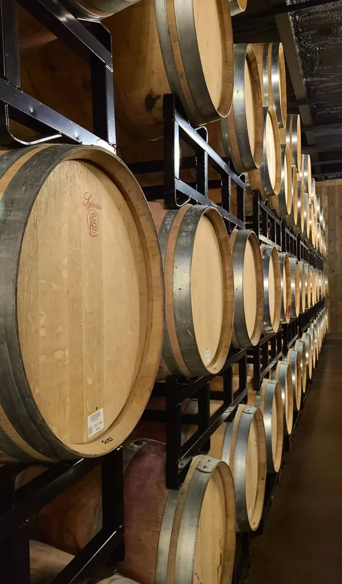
Question: The spot at pixel 157,455 vs the spot at pixel 33,259: how much deeper into the scene is the first? Round it.
Answer: 0.8 metres

Question: The spot at pixel 44,160 vs the wine barrel at 195,290, which is nearer the lens?
Answer: the spot at pixel 44,160

Question: How far do you reckon the spot at pixel 33,259 is from the wine barrel at 195,290? Round it.
Answer: 0.8 metres

Question: Need depth of the spot at pixel 54,288 from the camera. Round it.
Answer: 1.3 metres

